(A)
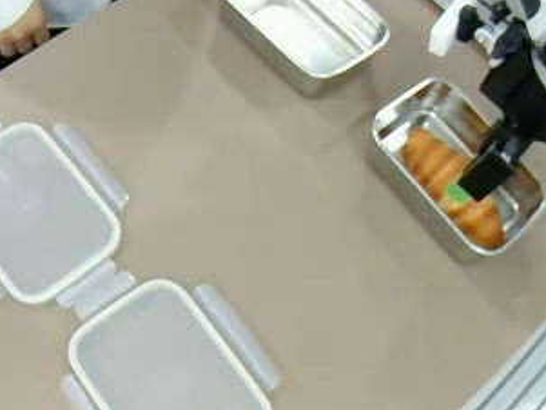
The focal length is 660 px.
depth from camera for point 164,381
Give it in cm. approximately 58.8 cm
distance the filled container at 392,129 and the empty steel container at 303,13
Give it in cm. approximately 18.7 cm
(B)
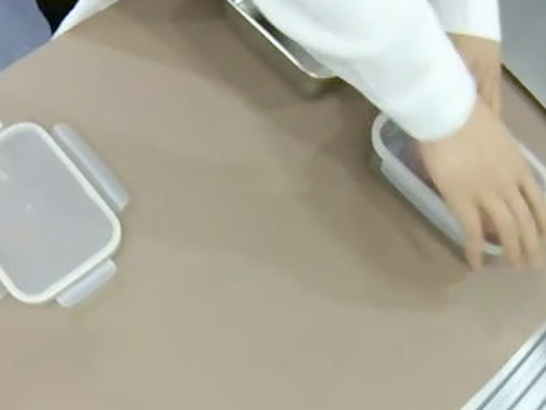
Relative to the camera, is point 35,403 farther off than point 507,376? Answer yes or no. no
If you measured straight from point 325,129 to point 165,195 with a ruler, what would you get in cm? approximately 19.2 cm
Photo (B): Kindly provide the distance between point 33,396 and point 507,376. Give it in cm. approximately 57.5 cm
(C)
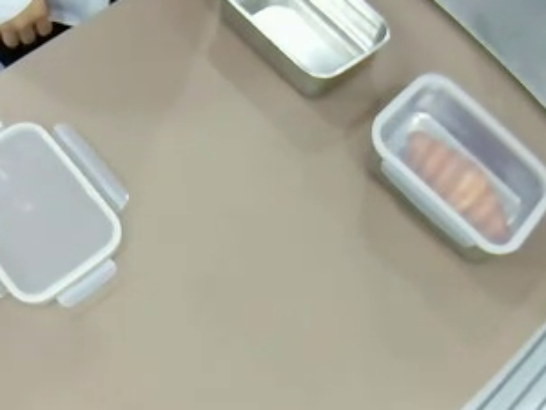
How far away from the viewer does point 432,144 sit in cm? approximately 71.1 cm
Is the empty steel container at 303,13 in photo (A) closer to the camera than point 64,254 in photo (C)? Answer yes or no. no
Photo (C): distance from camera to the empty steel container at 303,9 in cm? approximately 78.9 cm
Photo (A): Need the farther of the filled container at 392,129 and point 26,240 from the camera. the filled container at 392,129
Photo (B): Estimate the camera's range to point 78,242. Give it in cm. approximately 62.5 cm
